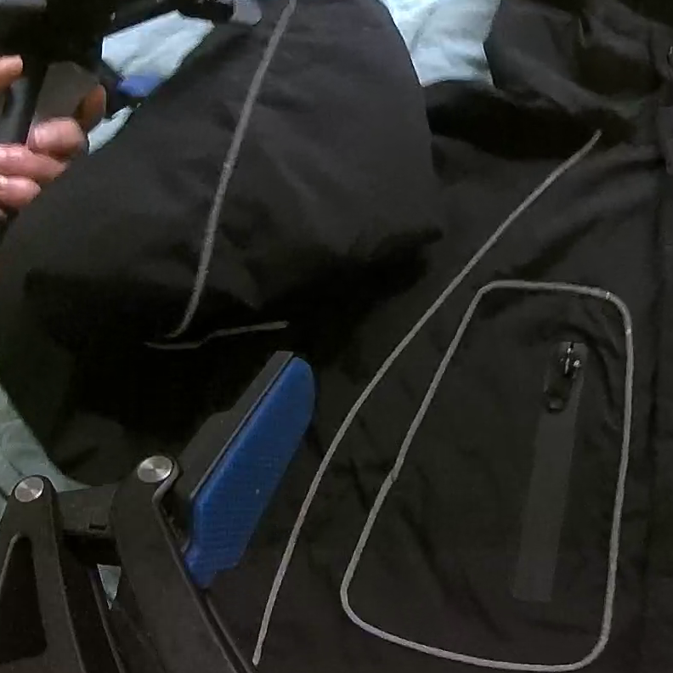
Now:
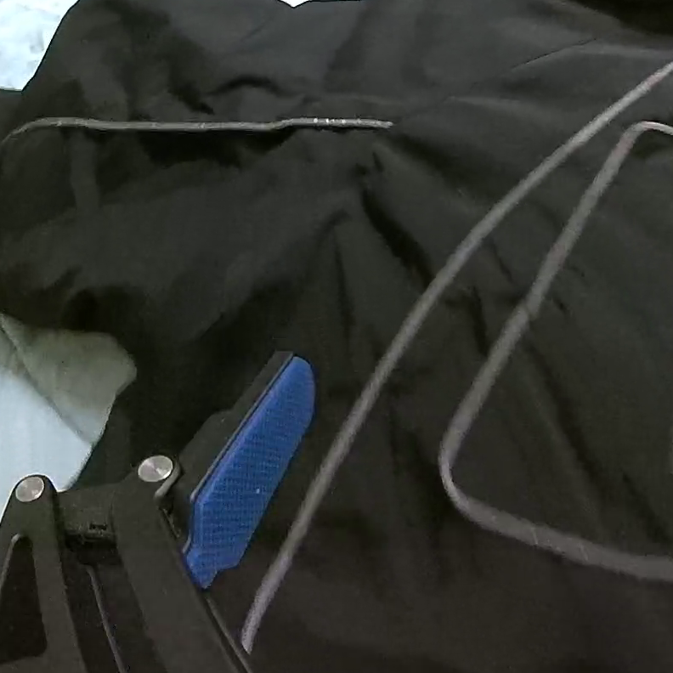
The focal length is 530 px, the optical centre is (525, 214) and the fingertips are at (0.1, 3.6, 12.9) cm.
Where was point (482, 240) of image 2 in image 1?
[355, 419]
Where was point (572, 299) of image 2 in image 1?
[429, 461]
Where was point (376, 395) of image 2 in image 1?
[296, 541]
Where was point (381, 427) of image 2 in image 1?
[303, 562]
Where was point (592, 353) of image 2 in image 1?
[445, 505]
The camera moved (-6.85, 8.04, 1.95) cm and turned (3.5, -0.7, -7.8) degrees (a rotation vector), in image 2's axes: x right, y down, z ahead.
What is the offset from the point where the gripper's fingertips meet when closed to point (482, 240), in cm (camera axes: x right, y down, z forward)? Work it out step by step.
In image 1: (355, 419)
Lens distortion: too large to triangulate
Depth by eye ~ 18.9 cm
Right of the camera = (x - centre x) * depth / focal length = (482 - 525) * 18.9 / 530 = -1.5 cm
Down from the camera = (y - centre y) * depth / focal length = (240 - 214) * 18.9 / 530 = 0.9 cm
Offset = (right, down, depth) - fingertips = (-1.5, 0.9, 18.9) - (0.1, 3.6, 12.9) = (-1.6, -2.7, 6.0) cm
Between the fingers? no
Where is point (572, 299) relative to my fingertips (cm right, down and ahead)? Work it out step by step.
In image 1: (429, 461)
Lens distortion: too large to triangulate
Depth by eye ~ 17.5 cm
Right of the camera = (x - centre x) * depth / focal length = (572 - 525) * 17.5 / 530 = 1.6 cm
Down from the camera = (y - centre y) * depth / focal length = (299 - 214) * 17.5 / 530 = 2.8 cm
Offset = (right, down, depth) - fingertips = (1.6, 2.8, 17.5) - (0.1, 3.6, 12.9) = (1.5, -0.8, 4.6) cm
Between the fingers? no
